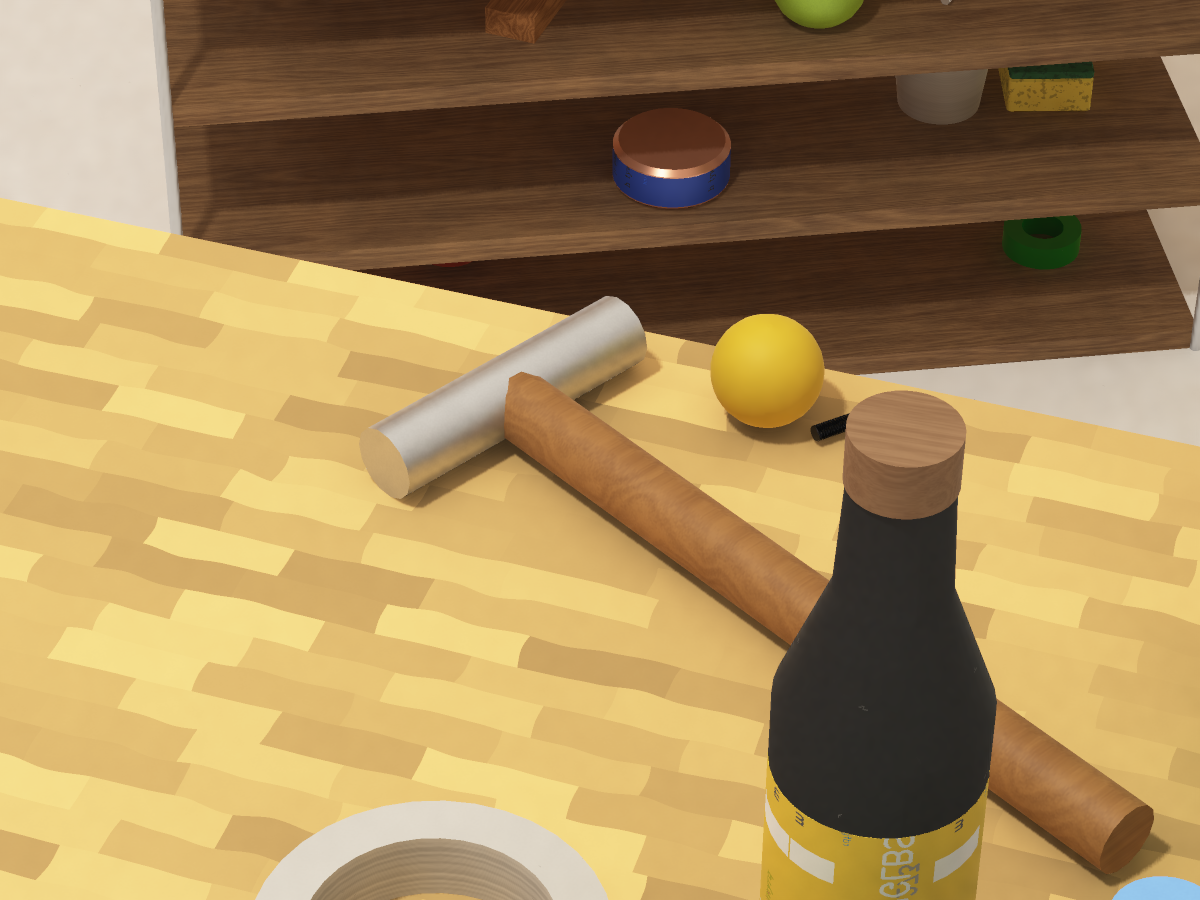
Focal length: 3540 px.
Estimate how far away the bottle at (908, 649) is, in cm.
91.8
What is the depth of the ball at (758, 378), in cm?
121.1
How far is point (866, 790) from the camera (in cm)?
92.5
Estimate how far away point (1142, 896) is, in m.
0.89
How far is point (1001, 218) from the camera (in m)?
2.56
